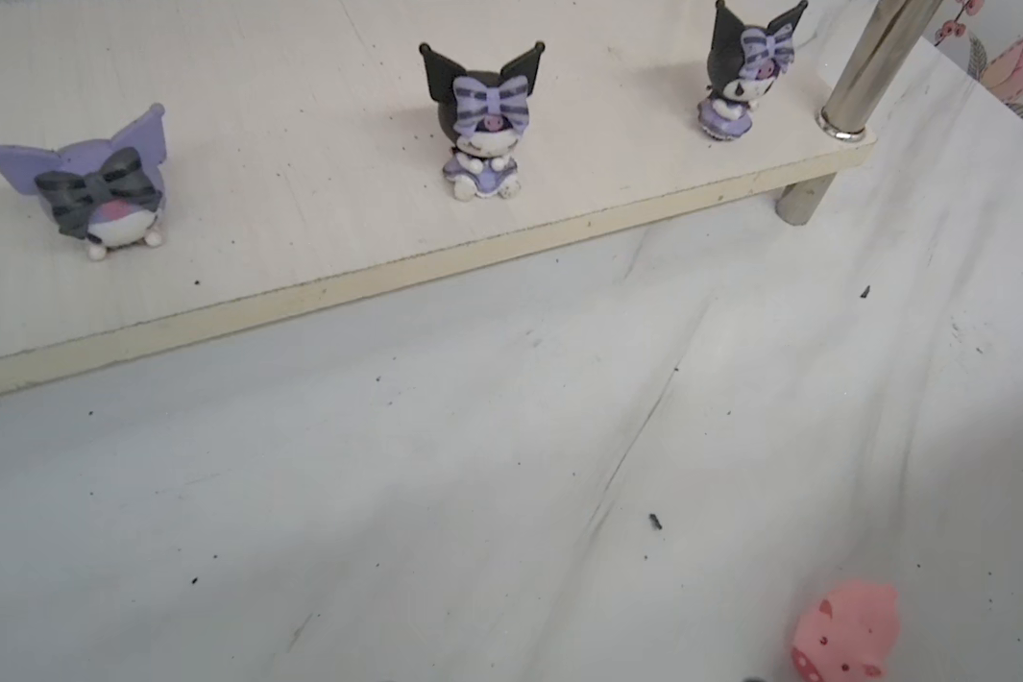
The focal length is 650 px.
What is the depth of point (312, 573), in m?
0.252
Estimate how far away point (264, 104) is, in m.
0.298
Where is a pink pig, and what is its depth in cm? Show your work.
Position in the image: (846, 635)
Endpoints: (793, 635), (897, 635)
Span in pixels = 897 − 793 = 104 px
Actual span ≈ 4.1 cm
Distance = focal length × actual span ÷ span in pixels = 650 × 4.1 ÷ 104 = 25.6 cm
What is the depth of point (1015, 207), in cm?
49.7
